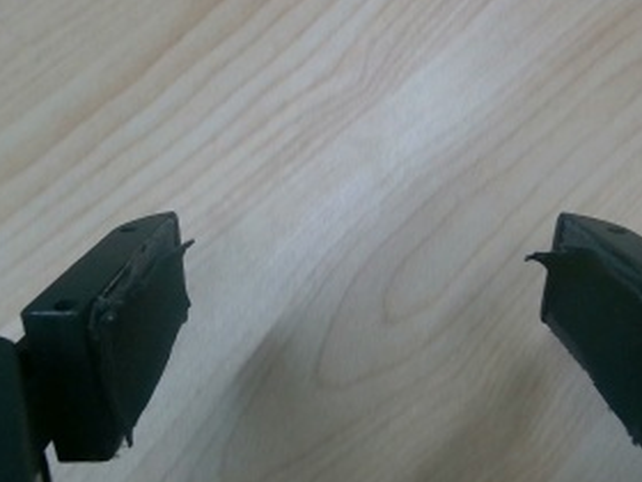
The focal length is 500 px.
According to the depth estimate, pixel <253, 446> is 0.111 m from the camera.
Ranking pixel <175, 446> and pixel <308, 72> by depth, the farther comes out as pixel <308, 72>.
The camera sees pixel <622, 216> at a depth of 0.120 m.
